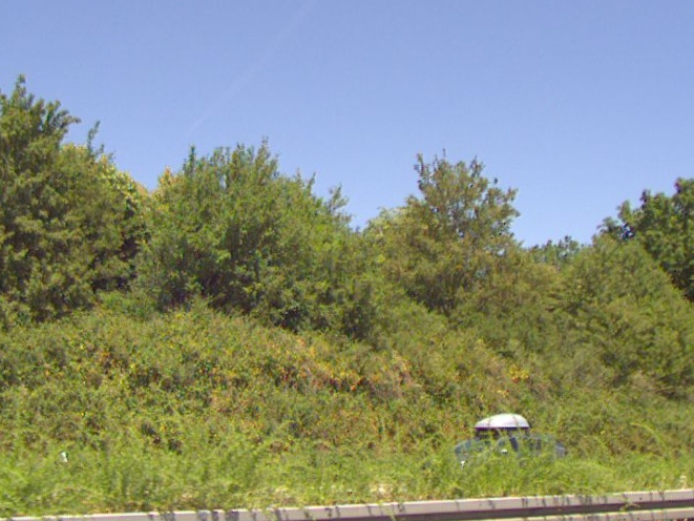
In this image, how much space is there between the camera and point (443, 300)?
167ft

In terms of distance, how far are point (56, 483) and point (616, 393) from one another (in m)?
44.2

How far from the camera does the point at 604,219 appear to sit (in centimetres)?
6287

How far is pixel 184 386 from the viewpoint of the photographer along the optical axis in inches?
1354

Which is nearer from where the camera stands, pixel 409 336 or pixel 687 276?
pixel 409 336

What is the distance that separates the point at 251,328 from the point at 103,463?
3103 centimetres

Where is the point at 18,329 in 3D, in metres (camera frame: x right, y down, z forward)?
(-10.68, 2.05, 32.49)

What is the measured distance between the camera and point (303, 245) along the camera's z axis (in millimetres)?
42630

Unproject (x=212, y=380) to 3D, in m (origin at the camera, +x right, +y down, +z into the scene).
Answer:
(-4.59, 3.91, 34.88)

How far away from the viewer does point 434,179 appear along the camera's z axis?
2062 inches

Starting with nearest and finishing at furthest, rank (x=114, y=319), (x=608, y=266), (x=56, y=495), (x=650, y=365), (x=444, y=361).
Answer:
(x=56, y=495)
(x=114, y=319)
(x=444, y=361)
(x=650, y=365)
(x=608, y=266)

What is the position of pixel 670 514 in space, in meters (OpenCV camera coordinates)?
(3.54, 2.73, 11.97)

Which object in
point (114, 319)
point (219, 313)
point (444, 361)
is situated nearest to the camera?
point (114, 319)

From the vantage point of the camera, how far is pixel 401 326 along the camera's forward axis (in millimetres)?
41456

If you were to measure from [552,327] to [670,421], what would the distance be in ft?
22.2

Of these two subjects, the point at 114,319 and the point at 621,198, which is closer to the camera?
the point at 114,319

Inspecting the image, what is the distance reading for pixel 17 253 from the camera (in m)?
34.4

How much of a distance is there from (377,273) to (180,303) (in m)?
8.14

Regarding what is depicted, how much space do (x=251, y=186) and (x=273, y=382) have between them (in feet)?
31.2

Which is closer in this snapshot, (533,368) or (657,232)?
(533,368)

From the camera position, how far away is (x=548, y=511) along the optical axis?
10.2 m

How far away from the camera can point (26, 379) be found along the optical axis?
30.8 m

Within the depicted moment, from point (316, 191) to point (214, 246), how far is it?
979cm
